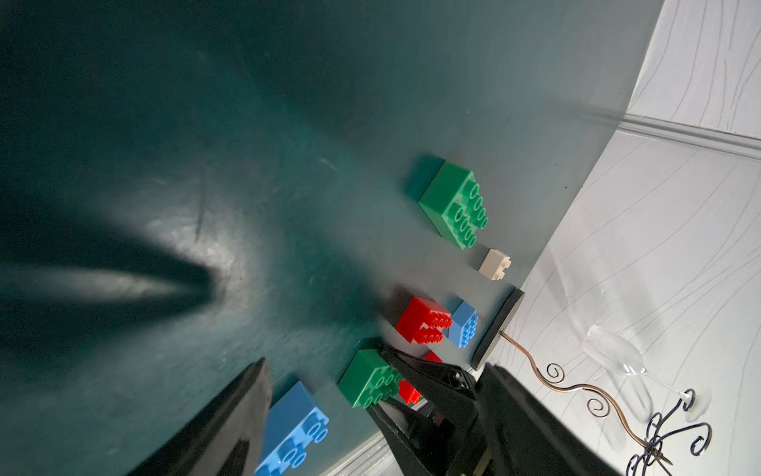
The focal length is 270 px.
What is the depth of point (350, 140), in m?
0.108
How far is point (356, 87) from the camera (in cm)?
9.9
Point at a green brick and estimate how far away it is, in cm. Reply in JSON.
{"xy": [368, 384], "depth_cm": 19.6}
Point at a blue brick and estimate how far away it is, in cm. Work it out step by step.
Location: (463, 316)
Edge pixels: (457, 345), (468, 303)
Size in pixels = sqrt((468 - 457)**2 + (345 - 303)**2) = 43 px
Physical size ~ 5.6 cm
Depth = focal length * physical size / size in pixels = 270 * 5.6 / 43 = 35.2 cm
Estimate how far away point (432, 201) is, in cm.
16.1
